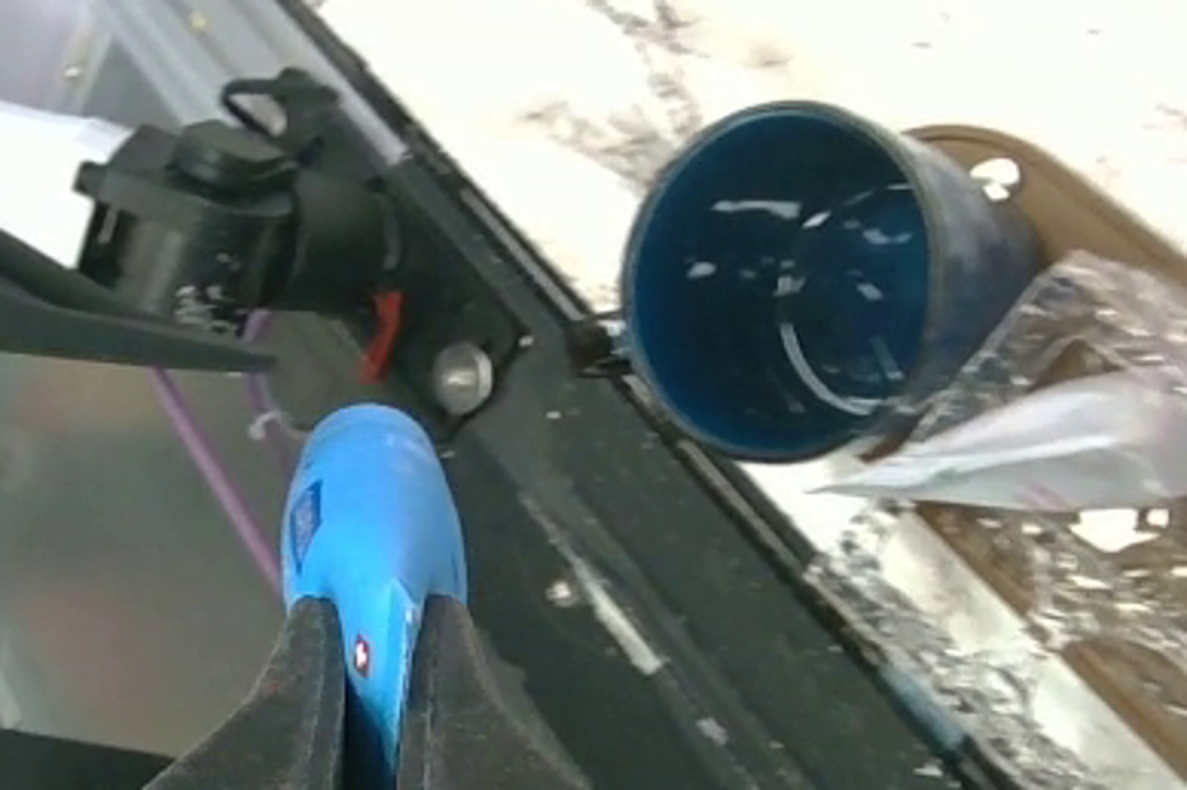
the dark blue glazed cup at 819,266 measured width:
9.0 centimeters
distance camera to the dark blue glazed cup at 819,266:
36.6 centimeters
